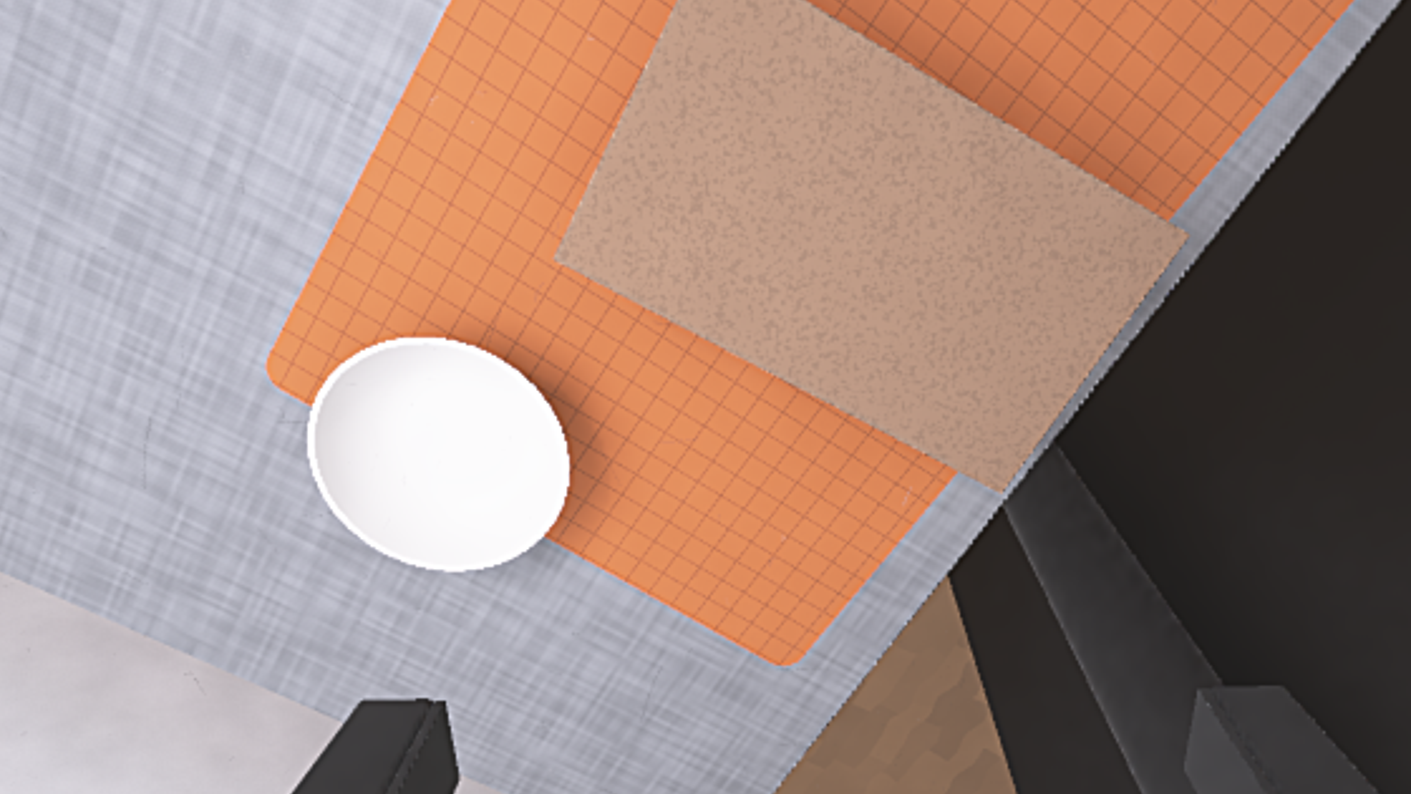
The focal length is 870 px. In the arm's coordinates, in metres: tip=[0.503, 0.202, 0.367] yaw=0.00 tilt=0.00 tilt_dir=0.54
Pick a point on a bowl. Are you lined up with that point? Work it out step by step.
Bowl: pixel (437, 454)
Going straight down, the gripper lands at: (790, 239)
Gap right in the image ≈ -0.193 m
Gap up in the image ≈ -0.127 m
Image right, in the arm's axes = (cos(yaw), sin(yaw)) = (cos(0.00), sin(0.00)) = (1.000, 0.000)
Image up, in the arm's axes = (-sin(yaw), cos(yaw)) = (0.000, 1.000)
Move = gap right * image right + gap up * image up = -0.193 * (1.000, 0.000) + (-0.127) * (0.000, 1.000) = (-0.193, -0.127) m
Goal = tip + move = (0.503, 0.202) + (-0.193, -0.127) = (0.310, 0.075) m
Length of the move = sqrt((-0.193)^2 + (-0.127)^2) = 0.231 m
Lined up (within 0.02 m)? 0.231 >= 0.02, so no
